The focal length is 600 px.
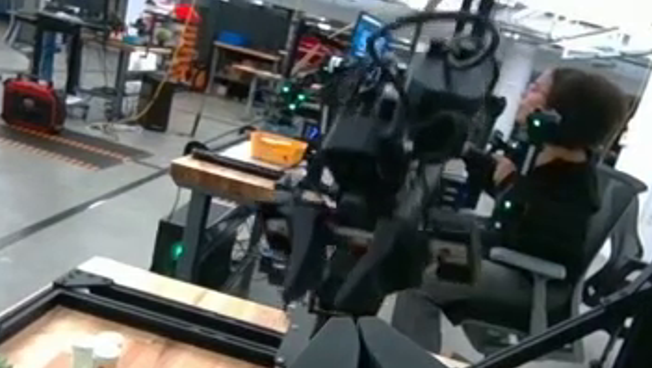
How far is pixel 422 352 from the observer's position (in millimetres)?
87

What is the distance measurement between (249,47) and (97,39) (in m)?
1.302

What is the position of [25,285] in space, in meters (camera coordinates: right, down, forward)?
(-1.289, 0.433, 2.505)

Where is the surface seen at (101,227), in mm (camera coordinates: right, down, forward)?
(-1276, 250, 3371)

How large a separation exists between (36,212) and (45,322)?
9.498 feet

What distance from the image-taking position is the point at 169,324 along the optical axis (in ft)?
2.513

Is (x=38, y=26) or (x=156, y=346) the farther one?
(x=38, y=26)

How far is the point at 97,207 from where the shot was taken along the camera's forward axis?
3666 millimetres

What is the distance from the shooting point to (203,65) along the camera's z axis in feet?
17.099

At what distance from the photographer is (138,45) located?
503.0cm

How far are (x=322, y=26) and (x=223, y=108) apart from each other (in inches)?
45.93

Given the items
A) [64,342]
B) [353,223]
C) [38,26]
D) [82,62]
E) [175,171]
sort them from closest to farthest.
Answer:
[353,223] < [64,342] < [175,171] < [38,26] < [82,62]

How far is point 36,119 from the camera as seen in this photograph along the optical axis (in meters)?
4.981

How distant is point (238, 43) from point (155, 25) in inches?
27.57

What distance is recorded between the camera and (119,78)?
529.5 cm

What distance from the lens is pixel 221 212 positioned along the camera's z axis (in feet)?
6.863

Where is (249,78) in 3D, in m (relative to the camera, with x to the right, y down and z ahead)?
(-0.651, -0.880, 5.216)

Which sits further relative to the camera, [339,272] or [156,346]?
[156,346]

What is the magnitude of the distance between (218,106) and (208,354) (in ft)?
15.588

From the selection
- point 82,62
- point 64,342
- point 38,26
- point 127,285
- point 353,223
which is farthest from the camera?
point 82,62

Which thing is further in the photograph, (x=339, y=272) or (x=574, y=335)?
(x=574, y=335)

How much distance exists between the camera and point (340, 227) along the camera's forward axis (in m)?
0.466

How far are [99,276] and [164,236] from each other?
1405 mm
